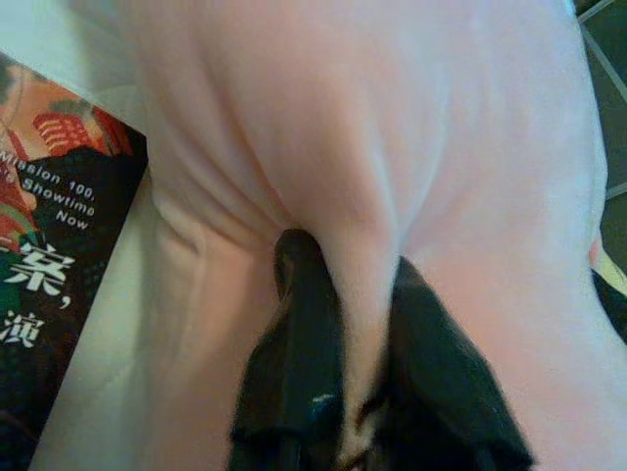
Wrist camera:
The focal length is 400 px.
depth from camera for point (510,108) Estimated at 4.8 inches.
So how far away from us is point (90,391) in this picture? Estimated at 4.8 inches.
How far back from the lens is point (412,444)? Roughly 2.4 inches from the viewpoint.
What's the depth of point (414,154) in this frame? Somewhere near 3.3 inches.
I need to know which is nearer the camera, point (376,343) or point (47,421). Point (376,343).
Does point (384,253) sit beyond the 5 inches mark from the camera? No.
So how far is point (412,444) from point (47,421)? My estimate is 4.2 inches.
